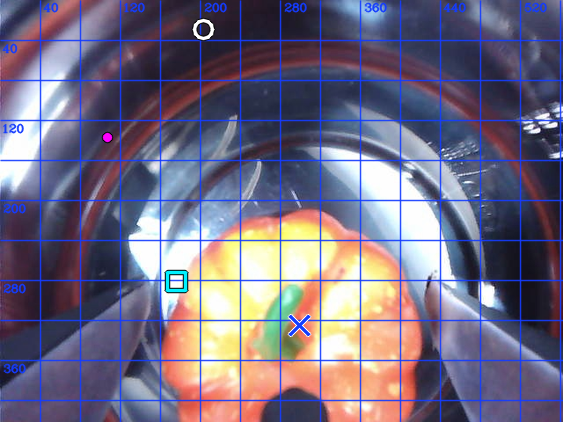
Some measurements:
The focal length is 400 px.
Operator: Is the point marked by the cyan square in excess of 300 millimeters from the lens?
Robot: No
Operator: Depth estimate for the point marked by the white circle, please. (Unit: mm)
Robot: 127 millimeters
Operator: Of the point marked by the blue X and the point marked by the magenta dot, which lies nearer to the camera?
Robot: The point marked by the blue X
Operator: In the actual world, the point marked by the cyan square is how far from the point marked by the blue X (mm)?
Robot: 90 millimeters
